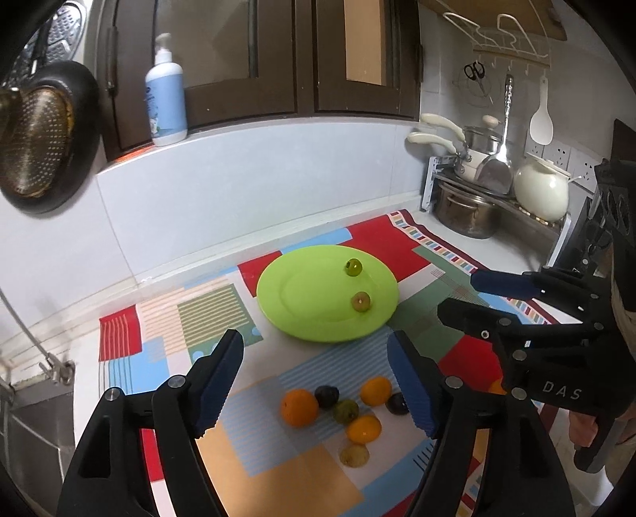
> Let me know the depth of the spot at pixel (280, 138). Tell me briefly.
It's roughly 35.9 centimetres from the lens.
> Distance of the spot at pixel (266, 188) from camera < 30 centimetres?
No
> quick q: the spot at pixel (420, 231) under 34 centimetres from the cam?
No
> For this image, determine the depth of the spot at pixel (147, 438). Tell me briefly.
Looks like 18.4 centimetres.
